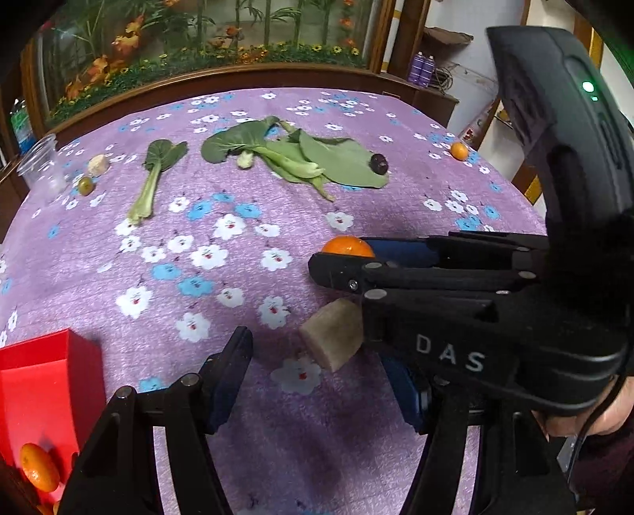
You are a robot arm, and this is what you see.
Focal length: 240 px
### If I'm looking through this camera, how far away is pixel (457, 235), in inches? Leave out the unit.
5.1

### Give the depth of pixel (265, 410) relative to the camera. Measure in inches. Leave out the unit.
4.2

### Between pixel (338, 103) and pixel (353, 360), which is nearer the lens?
pixel (353, 360)

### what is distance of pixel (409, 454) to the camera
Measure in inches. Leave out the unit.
3.8

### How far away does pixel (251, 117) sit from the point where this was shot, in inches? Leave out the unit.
12.5

